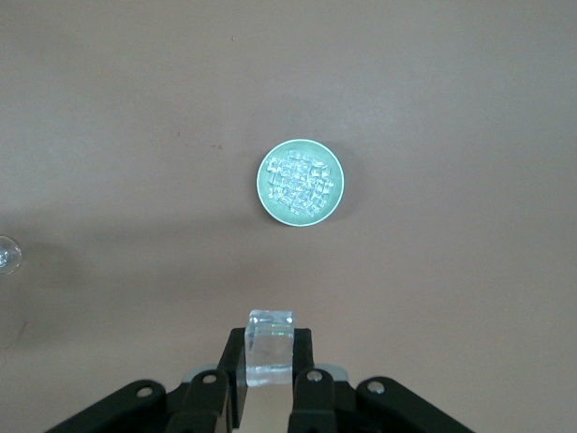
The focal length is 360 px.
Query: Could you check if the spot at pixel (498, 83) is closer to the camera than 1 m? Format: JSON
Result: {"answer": true}
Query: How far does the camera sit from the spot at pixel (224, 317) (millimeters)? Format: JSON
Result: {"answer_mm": 650}
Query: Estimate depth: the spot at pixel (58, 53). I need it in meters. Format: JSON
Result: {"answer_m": 0.580}
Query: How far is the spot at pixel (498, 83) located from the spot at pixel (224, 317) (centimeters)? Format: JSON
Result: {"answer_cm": 60.8}
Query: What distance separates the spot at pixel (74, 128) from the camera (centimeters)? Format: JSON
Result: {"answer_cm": 60.1}
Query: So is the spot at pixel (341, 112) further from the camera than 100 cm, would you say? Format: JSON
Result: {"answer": false}
